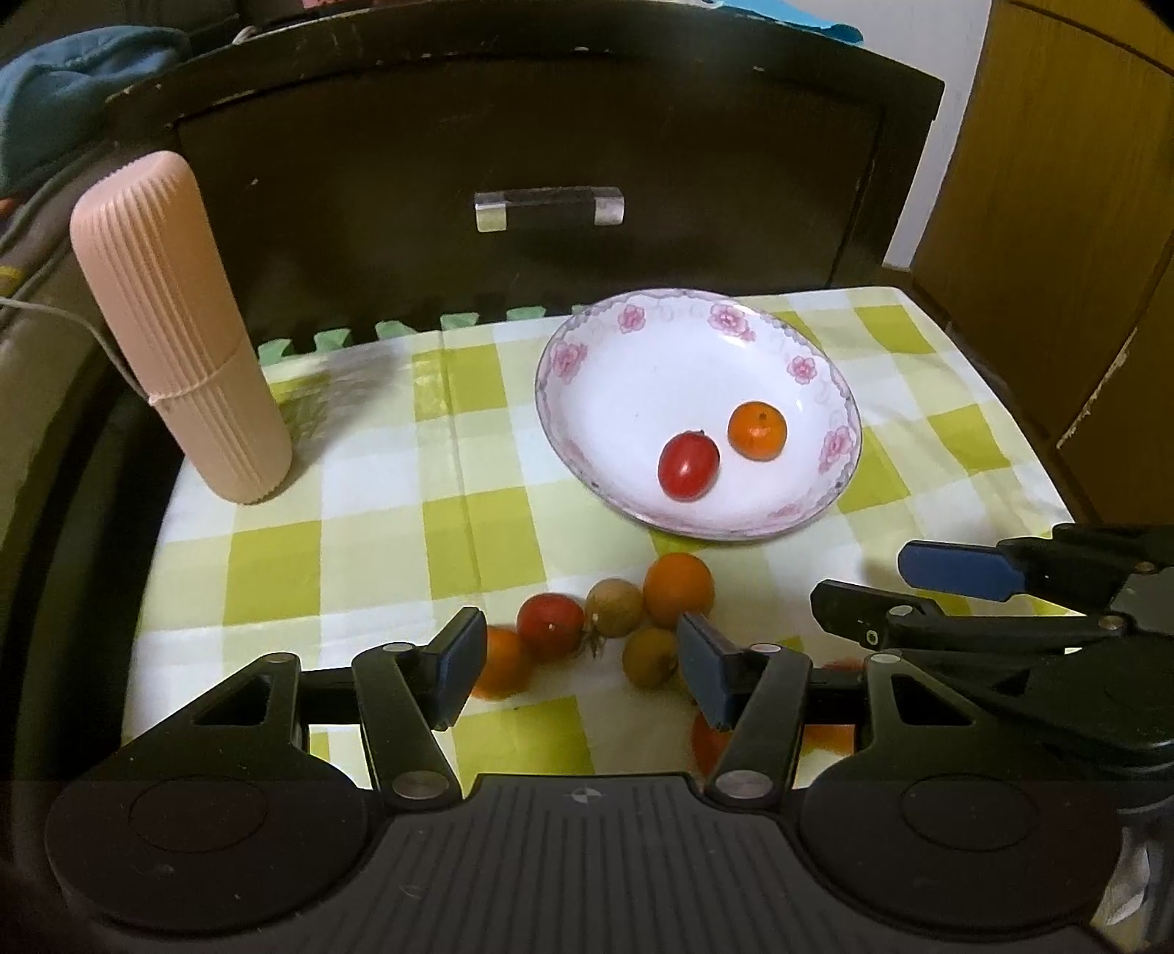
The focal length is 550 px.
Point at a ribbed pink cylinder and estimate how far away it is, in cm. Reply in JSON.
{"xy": [144, 246], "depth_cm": 13.2}
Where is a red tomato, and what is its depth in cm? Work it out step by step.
Position in the image: (687, 472)
Opposite edges: (688, 431), (688, 500)
Size in the image = 500 - 431 = 69 px
Actual size: about 3.4 cm
Distance = focal length * actual size / size in the image = 550 * 3.4 / 69 = 27.1 cm
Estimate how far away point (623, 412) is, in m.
0.31
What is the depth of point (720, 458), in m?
0.29
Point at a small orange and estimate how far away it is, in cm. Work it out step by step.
Position in the image: (756, 432)
Opposite edges: (729, 419), (784, 442)
Size in the image = sqrt((784 - 729)^2 + (442 - 419)^2) = 60 px
Actual size: about 3.2 cm
Distance = focal length * actual size / size in the image = 550 * 3.2 / 60 = 29.3 cm
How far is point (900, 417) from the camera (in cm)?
32.5
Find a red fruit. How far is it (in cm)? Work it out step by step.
Position in the image: (552, 621)
Opposite edges: (516, 627), (583, 627)
Size in the image = 583 - 516 = 67 px
Actual size: about 2.8 cm
Distance = focal length * actual size / size in the image = 550 * 2.8 / 67 = 23.0 cm
